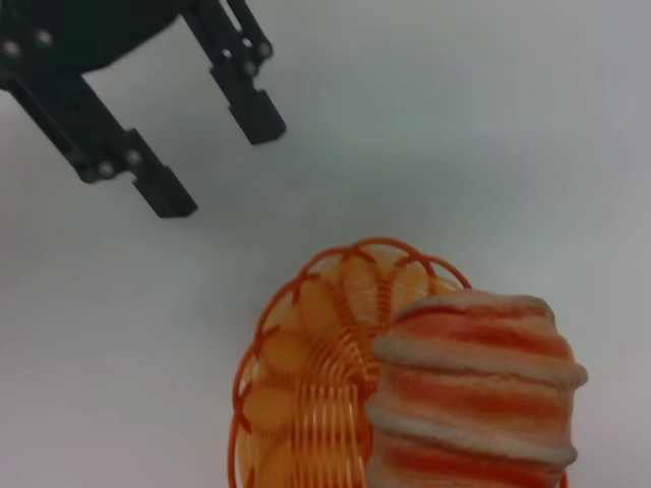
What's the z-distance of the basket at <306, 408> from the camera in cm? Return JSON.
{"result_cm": 27.8}
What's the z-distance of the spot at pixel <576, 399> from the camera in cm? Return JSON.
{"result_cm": 31.5}
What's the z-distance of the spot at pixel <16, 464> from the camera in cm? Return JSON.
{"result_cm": 26.7}
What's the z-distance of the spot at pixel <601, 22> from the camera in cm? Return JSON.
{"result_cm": 39.0}
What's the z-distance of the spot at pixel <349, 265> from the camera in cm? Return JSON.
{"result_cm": 28.7}
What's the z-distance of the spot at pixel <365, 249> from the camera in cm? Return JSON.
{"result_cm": 28.8}
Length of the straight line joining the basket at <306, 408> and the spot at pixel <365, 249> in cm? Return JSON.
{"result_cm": 7.7}
